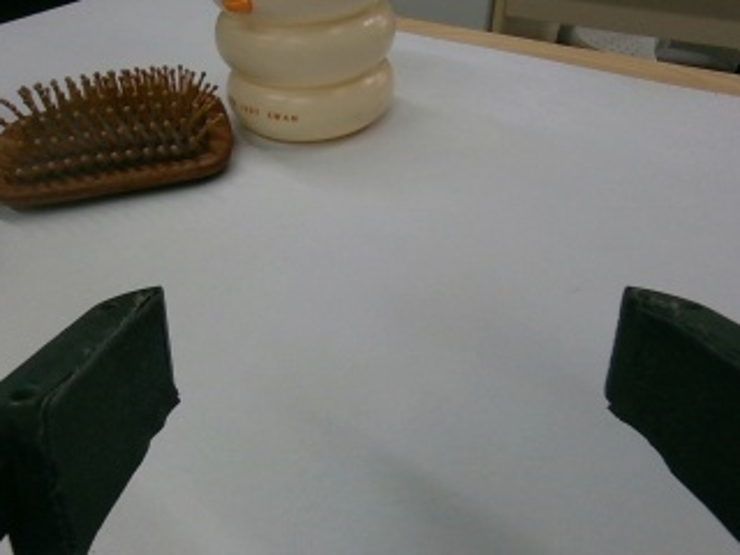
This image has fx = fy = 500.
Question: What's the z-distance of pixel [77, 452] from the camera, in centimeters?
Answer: 6.3 cm.

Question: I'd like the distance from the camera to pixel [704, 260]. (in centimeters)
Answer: 21.4 cm.

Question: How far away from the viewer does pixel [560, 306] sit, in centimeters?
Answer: 19.6 cm.

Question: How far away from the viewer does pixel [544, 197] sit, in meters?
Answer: 0.248 m.

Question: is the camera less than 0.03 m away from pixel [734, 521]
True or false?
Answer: False.

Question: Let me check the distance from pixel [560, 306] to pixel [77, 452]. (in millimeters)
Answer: 173 mm.

